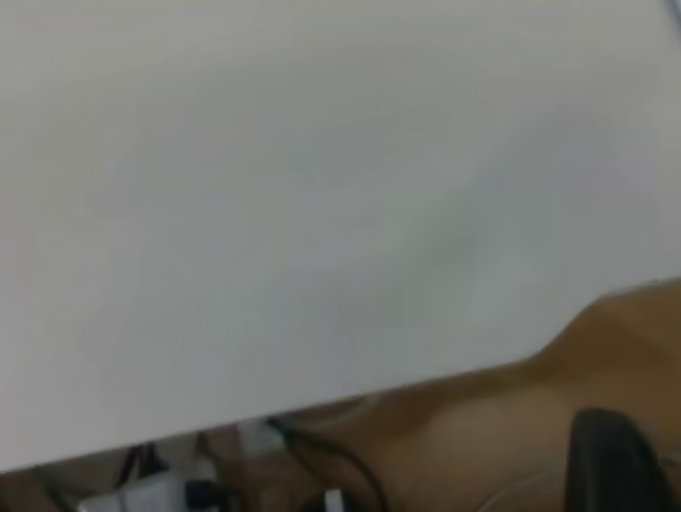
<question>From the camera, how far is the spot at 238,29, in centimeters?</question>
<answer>49 centimeters</answer>
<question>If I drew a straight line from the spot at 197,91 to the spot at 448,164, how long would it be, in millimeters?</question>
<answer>142 millimeters</answer>
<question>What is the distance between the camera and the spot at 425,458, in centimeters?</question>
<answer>123 centimeters</answer>
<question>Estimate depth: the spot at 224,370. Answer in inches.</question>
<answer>18 inches</answer>
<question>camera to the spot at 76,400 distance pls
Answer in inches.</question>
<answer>18 inches</answer>
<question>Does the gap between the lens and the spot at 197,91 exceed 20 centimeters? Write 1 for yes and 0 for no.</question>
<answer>1</answer>
